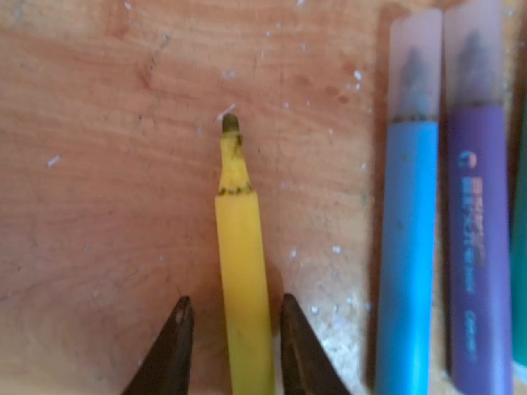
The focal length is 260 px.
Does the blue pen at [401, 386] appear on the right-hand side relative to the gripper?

yes

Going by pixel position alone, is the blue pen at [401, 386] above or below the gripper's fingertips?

below

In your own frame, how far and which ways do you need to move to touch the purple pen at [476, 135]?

right: 8.5 centimeters; up: 5.4 centimeters; forward: 2.2 centimeters

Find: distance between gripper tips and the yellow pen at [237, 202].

3.9 centimeters

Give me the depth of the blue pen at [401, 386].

8.8 centimeters

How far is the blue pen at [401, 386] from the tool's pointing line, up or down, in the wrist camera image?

down: 1.5 centimeters

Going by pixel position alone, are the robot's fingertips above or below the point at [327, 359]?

above

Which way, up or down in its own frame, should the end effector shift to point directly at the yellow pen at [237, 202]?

up

